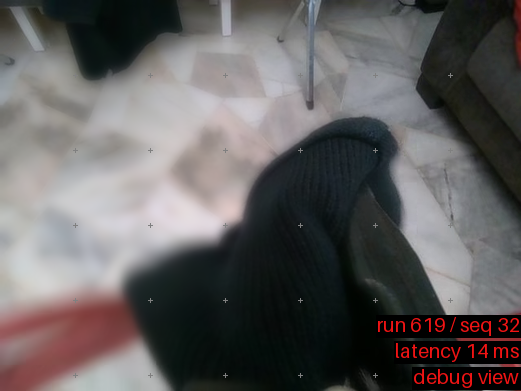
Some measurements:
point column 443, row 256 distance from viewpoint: 932 millimeters
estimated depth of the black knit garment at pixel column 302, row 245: 57 millimeters
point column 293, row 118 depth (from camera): 1138 millimeters
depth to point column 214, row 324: 60 millimeters
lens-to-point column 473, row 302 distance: 880 millimeters
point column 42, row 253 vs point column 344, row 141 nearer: point column 344, row 141
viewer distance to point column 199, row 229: 912 millimeters
